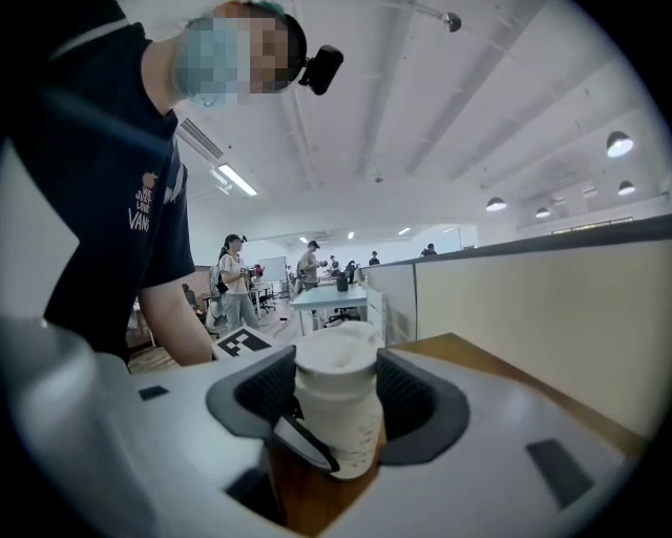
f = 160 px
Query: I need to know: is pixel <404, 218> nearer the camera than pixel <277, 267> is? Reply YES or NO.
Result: YES
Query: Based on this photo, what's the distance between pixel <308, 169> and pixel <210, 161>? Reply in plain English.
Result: Best guess: 1.98 m.
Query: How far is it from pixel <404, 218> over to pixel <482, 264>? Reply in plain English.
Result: Estimated: 4.16 m.
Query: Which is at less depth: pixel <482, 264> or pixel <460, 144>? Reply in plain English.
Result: Pixel <482, 264> is nearer the lens.
